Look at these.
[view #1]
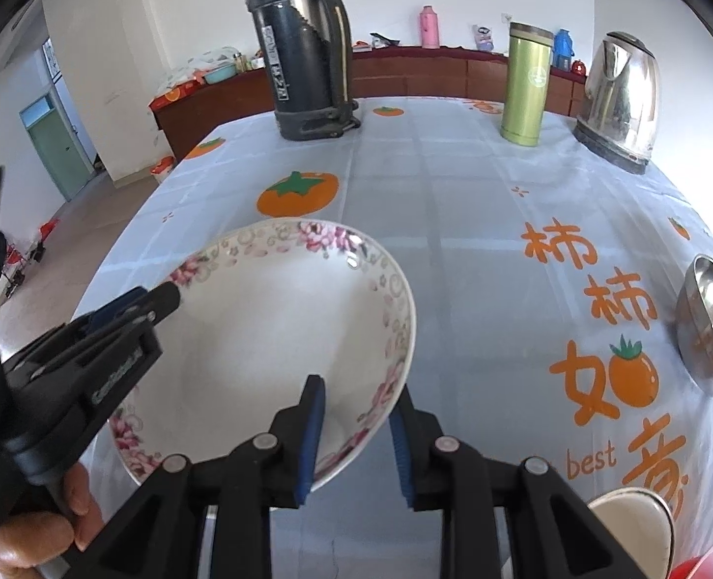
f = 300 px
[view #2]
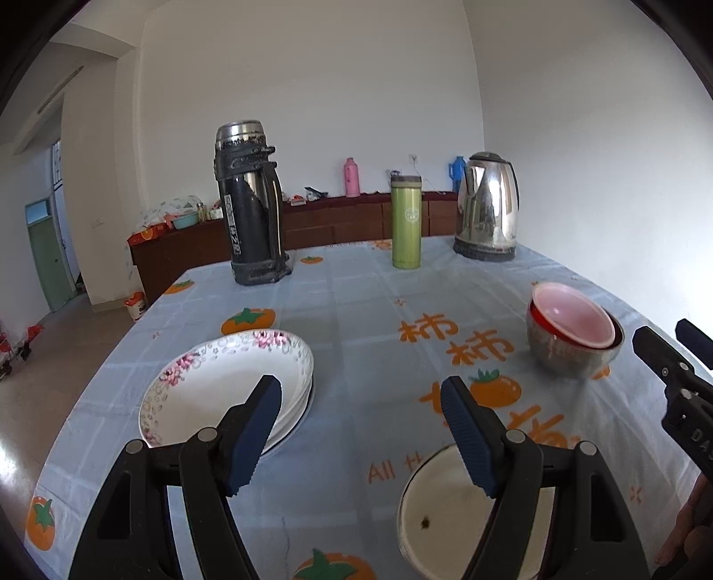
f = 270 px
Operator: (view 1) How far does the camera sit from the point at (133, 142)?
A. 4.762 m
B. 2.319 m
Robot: B
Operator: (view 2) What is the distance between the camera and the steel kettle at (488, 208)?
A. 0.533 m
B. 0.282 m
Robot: A
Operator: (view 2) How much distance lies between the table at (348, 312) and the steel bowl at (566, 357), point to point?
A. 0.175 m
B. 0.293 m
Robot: B
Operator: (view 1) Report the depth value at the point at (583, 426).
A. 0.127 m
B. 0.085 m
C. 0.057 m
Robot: A
